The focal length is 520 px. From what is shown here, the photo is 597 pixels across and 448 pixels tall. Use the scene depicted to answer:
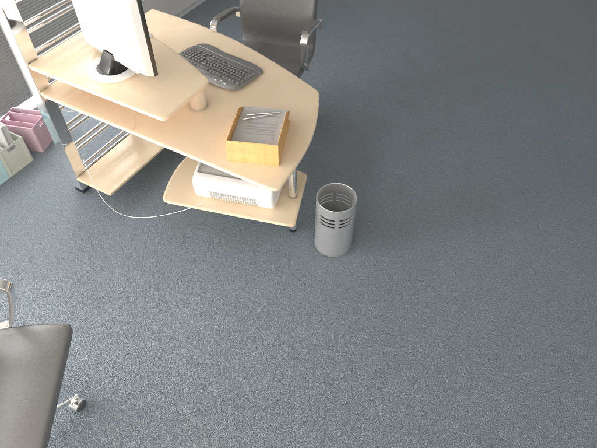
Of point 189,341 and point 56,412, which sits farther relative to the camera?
point 189,341

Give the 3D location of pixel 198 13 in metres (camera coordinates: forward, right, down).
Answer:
(4.62, -0.89, -1.88)

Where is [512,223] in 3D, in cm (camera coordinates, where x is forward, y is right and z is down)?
(301, 125, -1)

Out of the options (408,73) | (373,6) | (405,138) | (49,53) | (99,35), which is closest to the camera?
(99,35)

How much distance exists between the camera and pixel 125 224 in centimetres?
299

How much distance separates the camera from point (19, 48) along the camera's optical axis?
2416 millimetres

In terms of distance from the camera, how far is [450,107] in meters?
3.73

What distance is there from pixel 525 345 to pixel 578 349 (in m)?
0.25

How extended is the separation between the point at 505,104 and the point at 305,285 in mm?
2154

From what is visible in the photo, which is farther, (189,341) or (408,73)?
(408,73)

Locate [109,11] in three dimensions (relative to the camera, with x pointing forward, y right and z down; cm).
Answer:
(218, -79, -89)

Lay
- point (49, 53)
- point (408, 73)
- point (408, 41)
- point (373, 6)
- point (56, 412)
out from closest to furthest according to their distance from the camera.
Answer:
point (56, 412), point (49, 53), point (408, 73), point (408, 41), point (373, 6)

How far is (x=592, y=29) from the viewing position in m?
4.46

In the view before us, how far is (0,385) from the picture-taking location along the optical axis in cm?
179

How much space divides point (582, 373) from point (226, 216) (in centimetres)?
200

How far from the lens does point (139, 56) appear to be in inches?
88.9

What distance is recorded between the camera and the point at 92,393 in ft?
7.67

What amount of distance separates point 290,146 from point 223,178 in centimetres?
47

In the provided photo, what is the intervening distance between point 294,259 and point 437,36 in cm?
264

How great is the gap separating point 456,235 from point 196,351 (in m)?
1.57

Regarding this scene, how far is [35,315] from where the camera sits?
2.60 meters

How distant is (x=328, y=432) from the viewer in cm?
223
